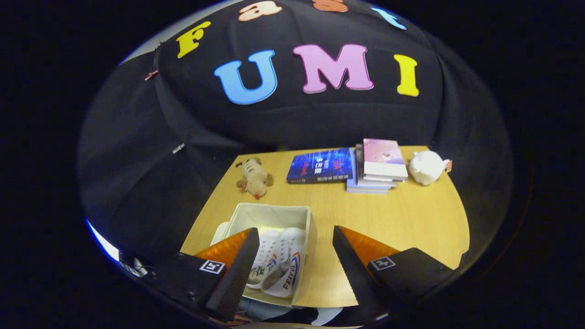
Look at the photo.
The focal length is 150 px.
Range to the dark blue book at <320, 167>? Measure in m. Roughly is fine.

0.60 metres

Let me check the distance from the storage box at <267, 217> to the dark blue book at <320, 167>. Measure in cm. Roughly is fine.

31 centimetres

